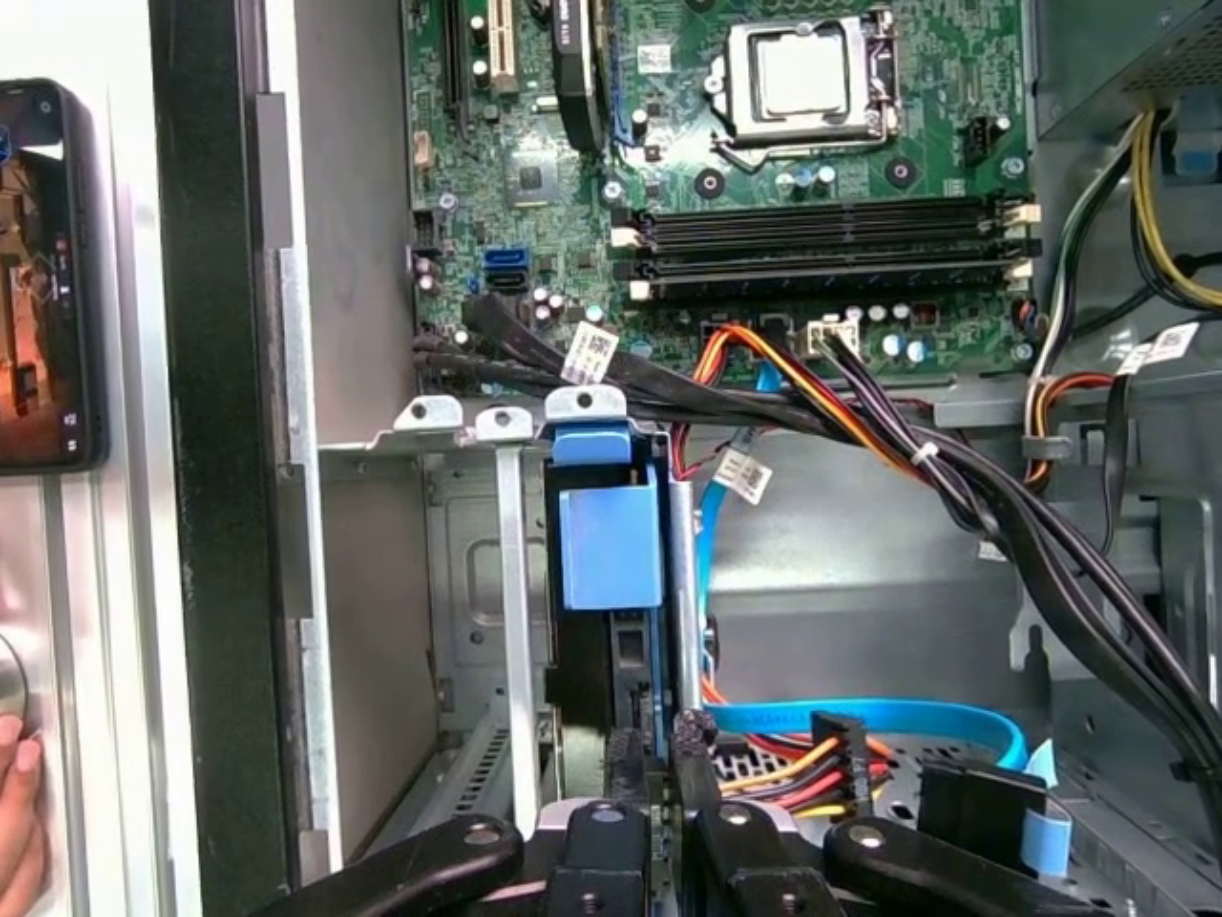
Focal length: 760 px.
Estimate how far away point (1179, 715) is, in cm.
18.5
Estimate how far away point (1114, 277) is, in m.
0.299
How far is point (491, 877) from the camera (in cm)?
9.9
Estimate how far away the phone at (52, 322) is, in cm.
32.2
